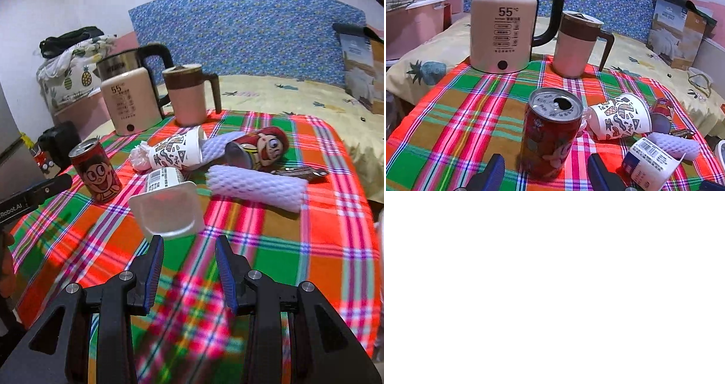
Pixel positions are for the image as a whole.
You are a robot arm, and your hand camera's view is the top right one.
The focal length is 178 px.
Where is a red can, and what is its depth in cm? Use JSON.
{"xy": [550, 131], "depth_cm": 14.0}
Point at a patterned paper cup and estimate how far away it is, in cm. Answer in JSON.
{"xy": [620, 116], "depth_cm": 22.7}
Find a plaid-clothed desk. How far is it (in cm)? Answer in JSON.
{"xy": [457, 127], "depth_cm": 21.3}
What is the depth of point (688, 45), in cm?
99.7
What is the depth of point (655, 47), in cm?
127.3
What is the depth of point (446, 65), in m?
0.489
